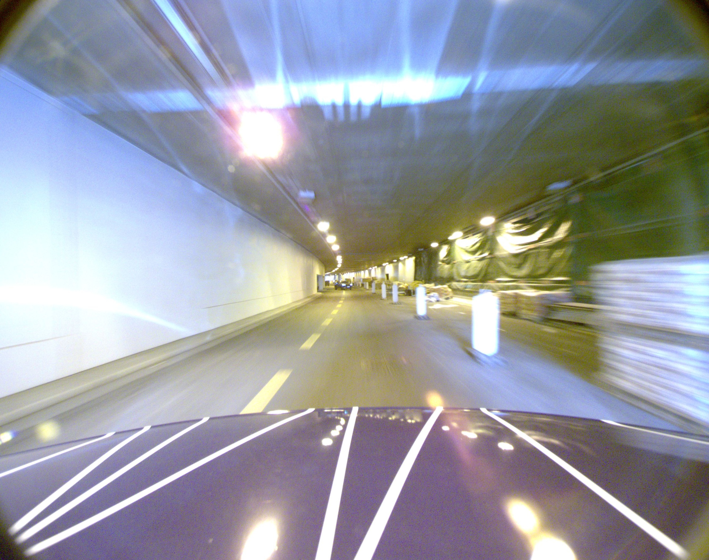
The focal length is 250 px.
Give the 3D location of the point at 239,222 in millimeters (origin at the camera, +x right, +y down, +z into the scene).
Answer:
(-4485, -2310, 9610)

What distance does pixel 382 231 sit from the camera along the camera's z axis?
47.5ft

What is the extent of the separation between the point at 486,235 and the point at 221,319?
13491 mm

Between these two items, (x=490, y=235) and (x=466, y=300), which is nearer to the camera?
(x=490, y=235)

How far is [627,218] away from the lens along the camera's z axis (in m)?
6.62

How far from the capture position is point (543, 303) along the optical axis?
794 cm

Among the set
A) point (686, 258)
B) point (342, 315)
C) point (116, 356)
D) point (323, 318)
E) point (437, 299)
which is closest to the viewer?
point (116, 356)

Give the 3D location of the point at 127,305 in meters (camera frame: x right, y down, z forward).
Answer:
(-4.61, 0.45, 5.03)

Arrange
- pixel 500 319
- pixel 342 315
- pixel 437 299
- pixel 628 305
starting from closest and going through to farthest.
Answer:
pixel 628 305 < pixel 500 319 < pixel 342 315 < pixel 437 299

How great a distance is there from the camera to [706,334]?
7.05ft

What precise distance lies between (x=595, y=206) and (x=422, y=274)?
19.5 metres

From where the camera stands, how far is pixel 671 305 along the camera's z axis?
238 centimetres

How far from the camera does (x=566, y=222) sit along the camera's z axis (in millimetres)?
8637

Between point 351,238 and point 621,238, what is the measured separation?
40.8 ft

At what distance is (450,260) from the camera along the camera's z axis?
1900 cm

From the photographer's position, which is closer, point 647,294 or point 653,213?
point 647,294

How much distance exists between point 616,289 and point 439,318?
290 inches

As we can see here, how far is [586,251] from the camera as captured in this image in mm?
7791

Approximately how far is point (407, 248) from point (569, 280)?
52.4 feet

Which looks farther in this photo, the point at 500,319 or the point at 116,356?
the point at 500,319

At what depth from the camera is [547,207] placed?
9345 millimetres

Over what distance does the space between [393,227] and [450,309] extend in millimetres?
5167

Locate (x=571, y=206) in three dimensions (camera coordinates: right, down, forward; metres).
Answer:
(7.15, -2.53, 8.24)
